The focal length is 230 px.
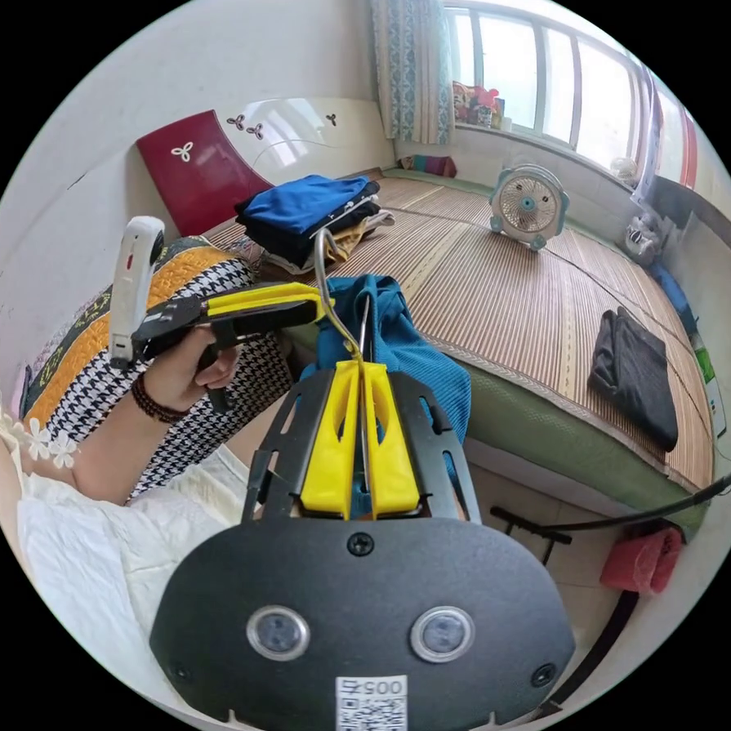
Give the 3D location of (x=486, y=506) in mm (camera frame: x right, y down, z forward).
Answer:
(384, 447, 587)

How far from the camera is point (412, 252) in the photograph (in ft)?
1.92

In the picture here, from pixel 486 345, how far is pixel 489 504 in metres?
0.54

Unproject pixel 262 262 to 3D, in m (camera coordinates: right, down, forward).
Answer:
(-0.309, -0.309, 0.614)

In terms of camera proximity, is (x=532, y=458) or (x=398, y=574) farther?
(x=532, y=458)

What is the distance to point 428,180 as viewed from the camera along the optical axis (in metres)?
1.16

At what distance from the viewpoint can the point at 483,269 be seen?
539 millimetres

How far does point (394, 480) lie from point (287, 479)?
33mm

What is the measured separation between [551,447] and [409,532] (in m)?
0.44

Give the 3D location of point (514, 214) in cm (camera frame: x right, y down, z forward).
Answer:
(50.5, -51.9, 58.8)

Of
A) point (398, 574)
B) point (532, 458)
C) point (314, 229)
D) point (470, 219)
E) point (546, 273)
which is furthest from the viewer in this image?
point (470, 219)

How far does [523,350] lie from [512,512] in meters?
0.56

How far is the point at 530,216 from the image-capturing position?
55.3 centimetres

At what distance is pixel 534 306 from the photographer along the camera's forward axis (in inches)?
17.81

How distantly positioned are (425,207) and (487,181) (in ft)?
2.87

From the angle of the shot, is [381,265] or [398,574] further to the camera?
[381,265]

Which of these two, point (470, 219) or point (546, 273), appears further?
point (470, 219)

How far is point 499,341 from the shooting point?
404 millimetres

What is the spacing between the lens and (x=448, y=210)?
812 mm

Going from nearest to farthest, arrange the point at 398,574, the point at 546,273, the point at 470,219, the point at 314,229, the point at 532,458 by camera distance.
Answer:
the point at 398,574 → the point at 532,458 → the point at 314,229 → the point at 546,273 → the point at 470,219

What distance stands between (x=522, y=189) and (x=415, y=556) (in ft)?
3.09

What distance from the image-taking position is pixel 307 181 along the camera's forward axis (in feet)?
1.73

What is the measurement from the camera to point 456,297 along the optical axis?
1.579 feet
